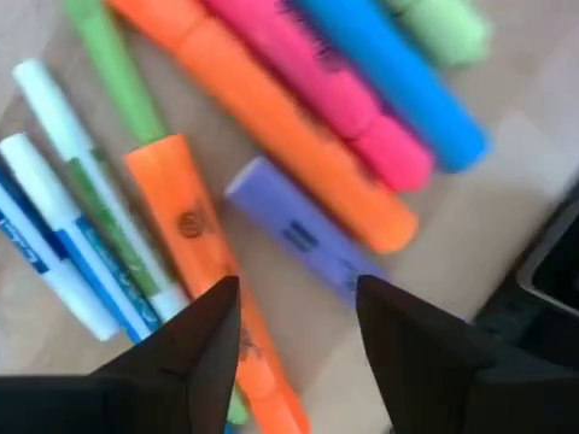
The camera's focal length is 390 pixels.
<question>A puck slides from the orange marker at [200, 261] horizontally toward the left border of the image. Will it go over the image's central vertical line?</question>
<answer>no</answer>
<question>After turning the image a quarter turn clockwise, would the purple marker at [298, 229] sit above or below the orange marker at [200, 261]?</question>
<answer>below</answer>
